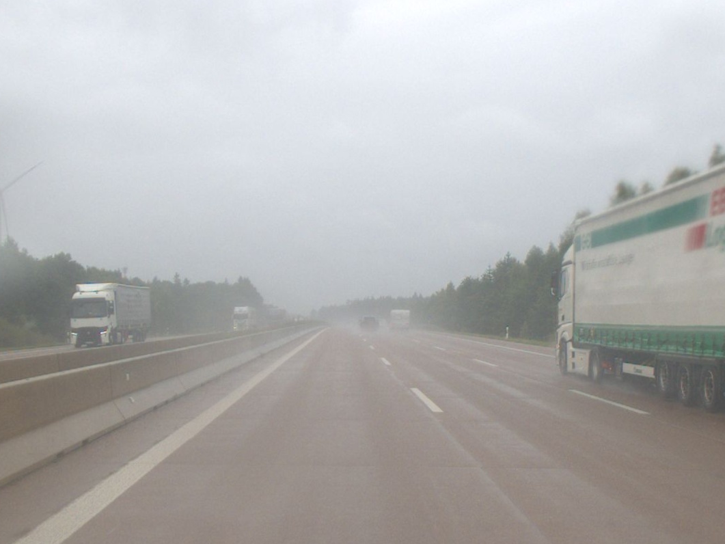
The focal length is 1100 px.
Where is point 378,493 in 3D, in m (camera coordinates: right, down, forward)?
(0.15, 1.85, 9.60)

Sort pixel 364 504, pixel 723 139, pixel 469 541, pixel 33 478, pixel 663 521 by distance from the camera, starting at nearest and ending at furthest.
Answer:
pixel 469 541 → pixel 663 521 → pixel 364 504 → pixel 33 478 → pixel 723 139

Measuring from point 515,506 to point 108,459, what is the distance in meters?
4.85

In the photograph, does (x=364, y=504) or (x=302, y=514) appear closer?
(x=302, y=514)

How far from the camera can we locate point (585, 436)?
47.0 feet

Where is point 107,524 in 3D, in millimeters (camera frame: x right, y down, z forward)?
(-1865, 1761, 8035)

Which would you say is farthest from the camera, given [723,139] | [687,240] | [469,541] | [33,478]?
[687,240]

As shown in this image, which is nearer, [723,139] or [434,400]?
[723,139]

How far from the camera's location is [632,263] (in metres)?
23.8

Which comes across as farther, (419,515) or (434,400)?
(434,400)

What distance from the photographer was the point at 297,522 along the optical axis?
27.0 ft

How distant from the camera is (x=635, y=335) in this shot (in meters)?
23.3

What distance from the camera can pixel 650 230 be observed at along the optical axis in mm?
22598

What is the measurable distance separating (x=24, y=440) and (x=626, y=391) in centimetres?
1729

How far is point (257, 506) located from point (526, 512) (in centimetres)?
220

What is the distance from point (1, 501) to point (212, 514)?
1.91m

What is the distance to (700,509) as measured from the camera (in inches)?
360

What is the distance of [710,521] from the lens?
8.44m

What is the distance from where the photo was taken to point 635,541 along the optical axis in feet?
24.9

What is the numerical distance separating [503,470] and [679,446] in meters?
3.63

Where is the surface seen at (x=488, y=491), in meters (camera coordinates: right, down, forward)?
(1.13, 1.87, 9.84)

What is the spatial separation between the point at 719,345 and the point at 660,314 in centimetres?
595

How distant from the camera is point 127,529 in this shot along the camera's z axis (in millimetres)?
7989
